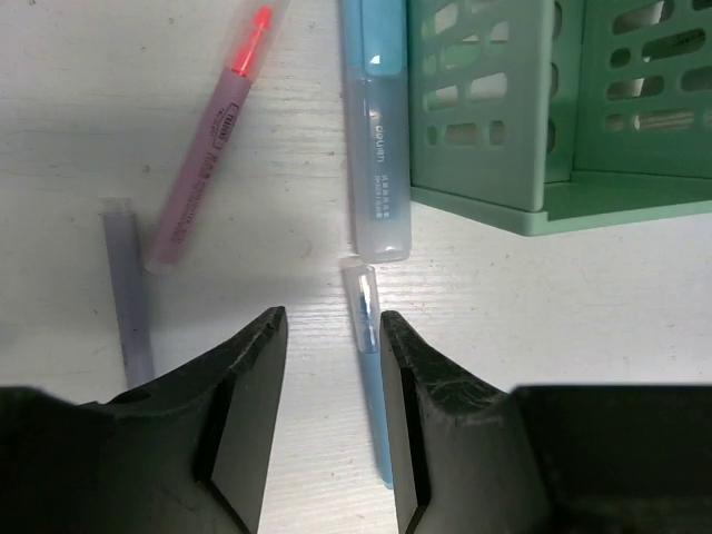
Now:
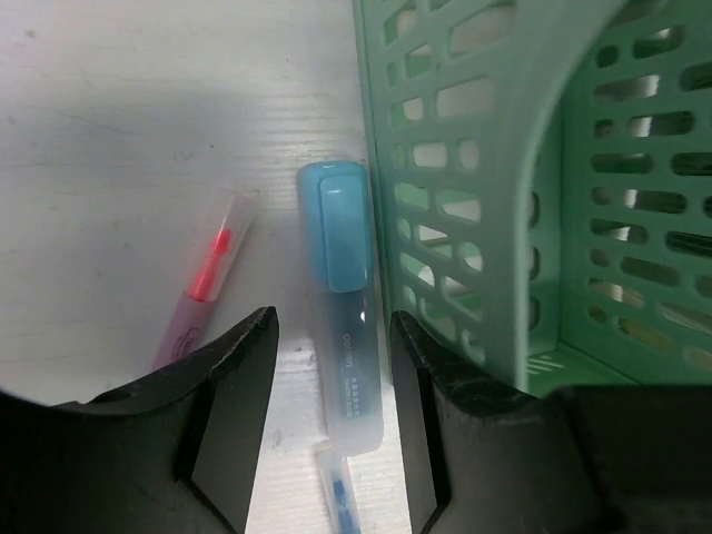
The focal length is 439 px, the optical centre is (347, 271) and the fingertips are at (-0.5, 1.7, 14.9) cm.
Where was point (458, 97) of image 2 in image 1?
out of view
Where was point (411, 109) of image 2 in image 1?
out of view
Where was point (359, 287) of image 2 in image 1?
[394, 73]
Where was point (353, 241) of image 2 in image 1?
[389, 21]
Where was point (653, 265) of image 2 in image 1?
[678, 36]
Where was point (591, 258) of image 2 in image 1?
[611, 62]
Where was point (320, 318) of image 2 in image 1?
[353, 107]
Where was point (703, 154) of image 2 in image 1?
out of view
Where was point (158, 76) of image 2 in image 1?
out of view
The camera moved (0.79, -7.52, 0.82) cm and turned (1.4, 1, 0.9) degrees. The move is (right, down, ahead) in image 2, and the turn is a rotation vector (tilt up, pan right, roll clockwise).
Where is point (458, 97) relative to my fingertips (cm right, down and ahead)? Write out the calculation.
In image 1: out of view, so can't triangulate
Depth ≈ 16.0 cm
Right of the camera = (x − centre x) × depth / focal length = (458 − 347) × 16.0 / 439 = 4.0 cm
Down from the camera = (y − centre y) × depth / focal length = (97 − 271) × 16.0 / 439 = -6.3 cm
Offset = (right, down, depth) − fingertips = (4.0, -6.3, 16.0) − (-0.5, 1.7, 14.9) = (4.5, -8.0, 1.1) cm
Between the fingers? no
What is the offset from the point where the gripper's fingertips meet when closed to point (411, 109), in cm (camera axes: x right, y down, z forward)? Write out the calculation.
In image 1: out of view, so can't triangulate
Depth ≈ 13.5 cm
Right of the camera = (x − centre x) × depth / focal length = (411 − 347) × 13.5 / 439 = 2.0 cm
Down from the camera = (y − centre y) × depth / focal length = (109 − 271) × 13.5 / 439 = -5.0 cm
Offset = (right, down, depth) − fingertips = (2.0, -5.0, 13.5) − (-0.5, 1.7, 14.9) = (2.5, -6.7, -1.4) cm
Between the fingers? no
